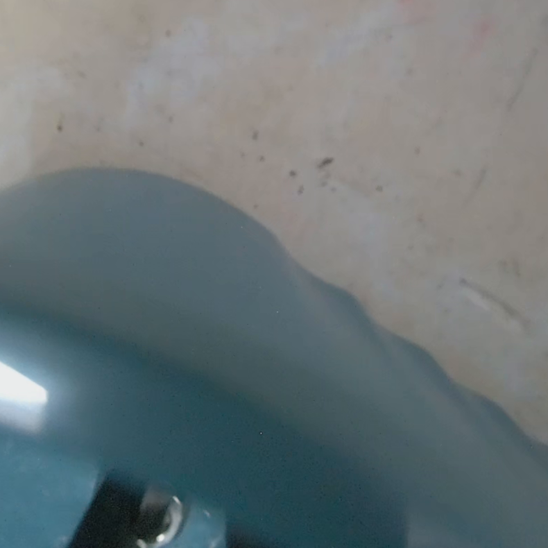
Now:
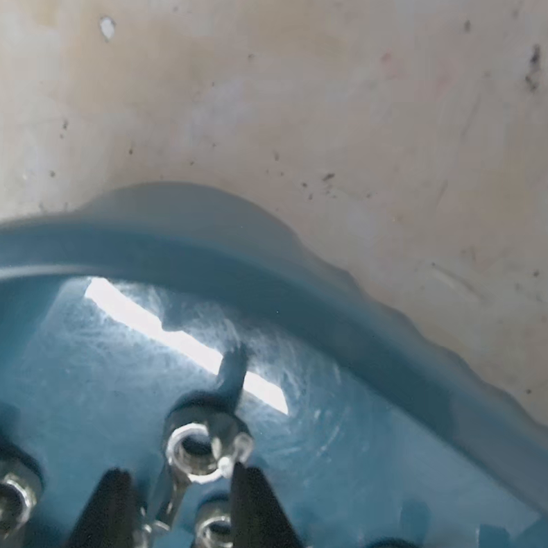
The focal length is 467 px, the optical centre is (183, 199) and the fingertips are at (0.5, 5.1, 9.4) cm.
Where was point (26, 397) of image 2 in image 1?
out of view
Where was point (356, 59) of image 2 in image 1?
out of view
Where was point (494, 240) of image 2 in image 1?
[546, 248]
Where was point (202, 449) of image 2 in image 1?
[156, 511]
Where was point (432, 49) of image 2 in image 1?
out of view
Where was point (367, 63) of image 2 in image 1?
[381, 3]
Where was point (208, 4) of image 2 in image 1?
out of view
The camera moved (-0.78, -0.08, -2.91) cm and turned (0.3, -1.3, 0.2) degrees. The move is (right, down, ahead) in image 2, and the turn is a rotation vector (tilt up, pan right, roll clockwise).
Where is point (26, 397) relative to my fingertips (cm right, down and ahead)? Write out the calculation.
In image 1: out of view, so can't triangulate
Estimated depth ≈ 13.2 cm
Right of the camera ≈ -4.4 cm
Down from the camera ≈ 5.2 cm
Offset = (right, down, depth) - fingertips = (-4.4, 5.2, 13.2) - (0.5, 5.1, 9.4) = (-4.9, 0.1, 3.8) cm
Between the fingers? no
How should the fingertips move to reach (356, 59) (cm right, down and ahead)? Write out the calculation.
In image 1: out of view, so can't triangulate
Estimated depth ≈ 10.1 cm
Right of the camera ≈ 3.7 cm
Down from the camera ≈ -2.8 cm
Offset = (right, down, depth) - fingertips = (3.7, -2.8, 10.1) - (0.5, 5.1, 9.4) = (3.2, -7.9, 0.7) cm
Between the fingers? no
